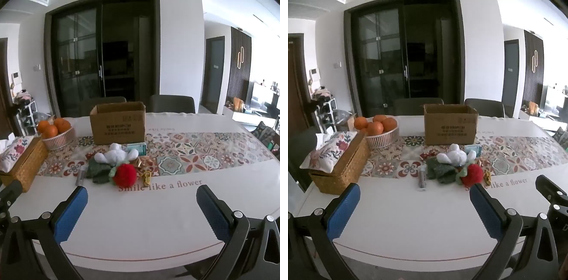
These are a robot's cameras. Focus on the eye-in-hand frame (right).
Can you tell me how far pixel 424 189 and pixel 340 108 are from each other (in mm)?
1960

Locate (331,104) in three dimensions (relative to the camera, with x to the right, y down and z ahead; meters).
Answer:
(-1.392, -0.541, 1.506)

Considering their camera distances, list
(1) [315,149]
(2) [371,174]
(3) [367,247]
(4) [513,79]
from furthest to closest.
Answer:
(4) [513,79] → (2) [371,174] → (1) [315,149] → (3) [367,247]

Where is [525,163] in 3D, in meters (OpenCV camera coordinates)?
(0.460, 0.099, 0.485)

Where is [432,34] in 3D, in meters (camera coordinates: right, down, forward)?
(0.107, -1.451, 1.401)

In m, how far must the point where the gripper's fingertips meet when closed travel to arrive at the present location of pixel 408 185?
0.305

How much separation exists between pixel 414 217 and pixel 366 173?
0.256 metres

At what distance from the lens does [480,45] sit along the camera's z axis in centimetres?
129.4

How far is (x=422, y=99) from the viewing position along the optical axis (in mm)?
927

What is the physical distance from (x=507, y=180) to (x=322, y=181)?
64.2cm

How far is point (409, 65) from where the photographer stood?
5.271 feet

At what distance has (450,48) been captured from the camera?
1.512 meters

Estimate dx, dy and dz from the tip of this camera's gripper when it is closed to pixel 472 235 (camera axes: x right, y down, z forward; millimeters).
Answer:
(135, 198, 131)

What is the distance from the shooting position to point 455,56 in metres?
1.569

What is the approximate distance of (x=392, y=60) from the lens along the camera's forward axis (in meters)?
1.492

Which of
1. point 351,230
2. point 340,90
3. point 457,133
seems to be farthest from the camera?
point 340,90

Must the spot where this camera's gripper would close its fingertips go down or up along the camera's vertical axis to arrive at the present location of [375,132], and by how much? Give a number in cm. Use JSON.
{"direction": "up", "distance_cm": 7.6}

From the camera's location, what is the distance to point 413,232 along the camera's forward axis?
27.2cm

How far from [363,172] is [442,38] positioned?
1.878m

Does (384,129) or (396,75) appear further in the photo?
(396,75)

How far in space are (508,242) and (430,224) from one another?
0.995ft

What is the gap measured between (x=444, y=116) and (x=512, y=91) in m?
3.302

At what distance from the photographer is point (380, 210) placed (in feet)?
1.060

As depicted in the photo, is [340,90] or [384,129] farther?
[340,90]

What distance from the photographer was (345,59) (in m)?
1.316

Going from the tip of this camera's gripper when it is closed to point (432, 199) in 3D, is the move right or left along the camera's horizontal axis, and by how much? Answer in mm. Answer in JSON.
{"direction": "right", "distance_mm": 28}

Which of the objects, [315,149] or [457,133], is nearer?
[315,149]
